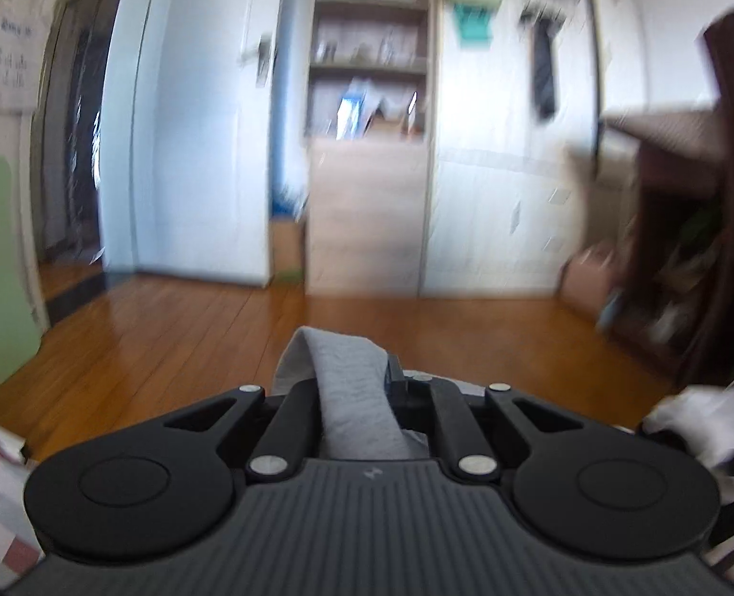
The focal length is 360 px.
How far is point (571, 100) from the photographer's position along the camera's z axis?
3.974 feet

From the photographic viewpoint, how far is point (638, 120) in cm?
71.5

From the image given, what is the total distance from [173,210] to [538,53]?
1.725 metres

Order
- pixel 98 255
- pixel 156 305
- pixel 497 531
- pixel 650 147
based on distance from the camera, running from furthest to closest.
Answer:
1. pixel 98 255
2. pixel 156 305
3. pixel 650 147
4. pixel 497 531

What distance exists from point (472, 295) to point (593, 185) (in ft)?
2.603

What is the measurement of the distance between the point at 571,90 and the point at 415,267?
109.8 cm

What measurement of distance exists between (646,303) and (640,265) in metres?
0.156

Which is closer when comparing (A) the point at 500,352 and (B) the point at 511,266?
(A) the point at 500,352

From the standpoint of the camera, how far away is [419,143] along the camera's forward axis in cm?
125.3

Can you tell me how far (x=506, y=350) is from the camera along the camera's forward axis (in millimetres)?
1007

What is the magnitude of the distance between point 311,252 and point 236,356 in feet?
1.992

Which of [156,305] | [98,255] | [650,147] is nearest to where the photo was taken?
[650,147]

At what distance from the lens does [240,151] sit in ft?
4.213

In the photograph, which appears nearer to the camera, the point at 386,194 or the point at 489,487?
the point at 489,487

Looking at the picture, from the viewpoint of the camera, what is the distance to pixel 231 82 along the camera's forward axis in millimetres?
1181

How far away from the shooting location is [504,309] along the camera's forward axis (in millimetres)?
1340

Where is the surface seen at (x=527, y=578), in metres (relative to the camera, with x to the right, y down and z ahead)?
(0.025, 0.045, 0.039)

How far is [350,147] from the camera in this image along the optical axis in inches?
48.89

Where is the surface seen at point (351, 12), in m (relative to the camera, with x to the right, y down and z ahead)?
(-0.075, -1.258, 1.192)

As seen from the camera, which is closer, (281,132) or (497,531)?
(497,531)

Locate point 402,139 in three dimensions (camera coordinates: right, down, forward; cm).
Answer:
(13.4, -60.7, 126.4)

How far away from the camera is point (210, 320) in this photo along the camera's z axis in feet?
3.515

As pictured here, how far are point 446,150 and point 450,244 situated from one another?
0.379 metres
